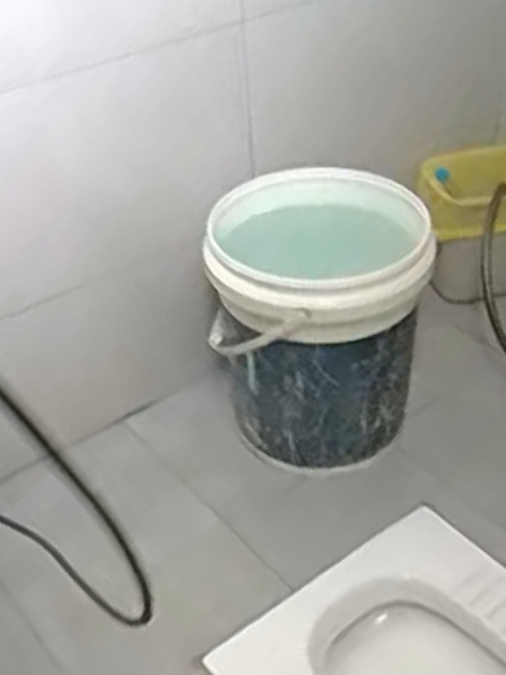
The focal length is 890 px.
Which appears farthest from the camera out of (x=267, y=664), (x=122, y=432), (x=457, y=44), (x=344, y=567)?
(x=457, y=44)

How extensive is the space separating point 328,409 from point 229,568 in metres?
0.259

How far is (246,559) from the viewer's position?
1.220 m

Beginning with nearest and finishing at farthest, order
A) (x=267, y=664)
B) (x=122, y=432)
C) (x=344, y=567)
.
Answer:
(x=267, y=664) < (x=344, y=567) < (x=122, y=432)

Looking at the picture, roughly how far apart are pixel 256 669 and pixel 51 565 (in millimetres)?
316

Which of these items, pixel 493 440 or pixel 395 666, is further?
pixel 493 440

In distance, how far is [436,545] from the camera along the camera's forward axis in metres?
1.226

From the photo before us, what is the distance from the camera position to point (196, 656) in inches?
43.53

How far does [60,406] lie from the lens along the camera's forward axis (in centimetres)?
135.3

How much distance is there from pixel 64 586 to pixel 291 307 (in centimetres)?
48.0

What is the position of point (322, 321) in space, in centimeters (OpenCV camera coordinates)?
(8.8, -2.0, 112.2)

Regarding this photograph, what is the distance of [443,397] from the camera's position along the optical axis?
149.6 cm

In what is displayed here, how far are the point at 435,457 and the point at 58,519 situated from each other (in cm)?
60.7

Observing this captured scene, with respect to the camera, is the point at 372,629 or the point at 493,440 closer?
the point at 372,629

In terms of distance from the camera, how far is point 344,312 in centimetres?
113.2

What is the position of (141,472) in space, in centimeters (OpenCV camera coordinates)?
(-16.3, 19.8, 130.4)

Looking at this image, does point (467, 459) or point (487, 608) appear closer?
point (487, 608)

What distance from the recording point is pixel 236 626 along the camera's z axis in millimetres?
1139

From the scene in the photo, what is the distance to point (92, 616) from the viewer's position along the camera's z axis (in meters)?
1.158

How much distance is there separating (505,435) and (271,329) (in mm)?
491

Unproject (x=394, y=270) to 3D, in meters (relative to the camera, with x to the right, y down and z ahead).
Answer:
(0.185, -0.087, 1.170)

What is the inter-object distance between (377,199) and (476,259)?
0.274 m

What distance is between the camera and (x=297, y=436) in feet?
4.200
